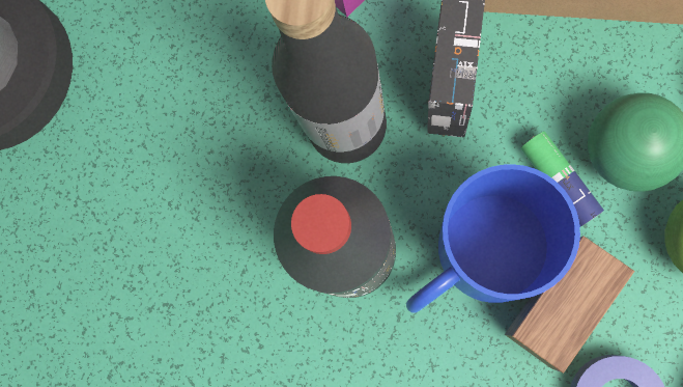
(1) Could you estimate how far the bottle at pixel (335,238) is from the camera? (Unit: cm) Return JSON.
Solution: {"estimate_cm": 38.4}
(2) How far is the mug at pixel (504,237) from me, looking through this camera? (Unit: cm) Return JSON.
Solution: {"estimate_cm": 53.5}
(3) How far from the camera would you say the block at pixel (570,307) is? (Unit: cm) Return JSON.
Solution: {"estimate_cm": 48.2}
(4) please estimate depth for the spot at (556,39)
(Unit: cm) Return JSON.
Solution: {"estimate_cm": 55.9}
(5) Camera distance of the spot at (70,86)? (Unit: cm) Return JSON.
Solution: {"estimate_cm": 59.2}
